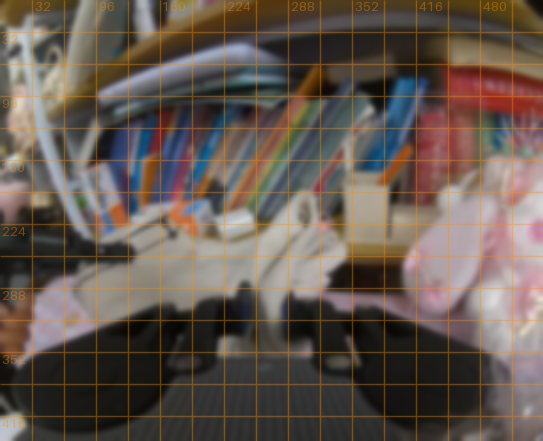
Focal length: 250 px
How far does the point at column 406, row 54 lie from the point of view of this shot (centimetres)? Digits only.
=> 26.1
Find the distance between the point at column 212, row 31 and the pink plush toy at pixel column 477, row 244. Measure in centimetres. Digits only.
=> 34.3
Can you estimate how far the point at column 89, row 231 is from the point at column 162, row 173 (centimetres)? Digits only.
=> 25.0
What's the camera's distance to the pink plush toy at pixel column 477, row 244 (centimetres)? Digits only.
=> 16.1
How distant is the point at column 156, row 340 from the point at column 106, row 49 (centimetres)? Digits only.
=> 40.1
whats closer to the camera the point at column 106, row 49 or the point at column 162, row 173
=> point at column 106, row 49
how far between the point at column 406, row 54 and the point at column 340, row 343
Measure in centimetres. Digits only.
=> 36.9
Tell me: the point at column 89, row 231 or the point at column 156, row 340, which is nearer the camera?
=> point at column 156, row 340
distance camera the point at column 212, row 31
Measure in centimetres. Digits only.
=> 23.1
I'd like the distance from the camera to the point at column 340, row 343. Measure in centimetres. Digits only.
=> 6.4
